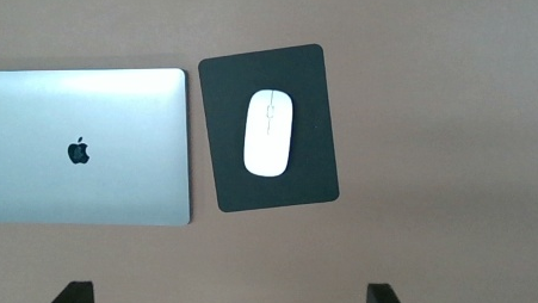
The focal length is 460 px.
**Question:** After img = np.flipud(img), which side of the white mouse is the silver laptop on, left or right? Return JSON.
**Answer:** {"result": "left"}

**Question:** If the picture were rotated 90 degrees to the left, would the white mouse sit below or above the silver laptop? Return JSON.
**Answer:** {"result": "above"}

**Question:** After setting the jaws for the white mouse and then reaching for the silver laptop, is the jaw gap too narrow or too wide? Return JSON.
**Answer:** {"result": "too narrow"}

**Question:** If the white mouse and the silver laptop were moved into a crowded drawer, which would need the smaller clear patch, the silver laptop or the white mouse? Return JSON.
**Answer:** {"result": "the white mouse"}

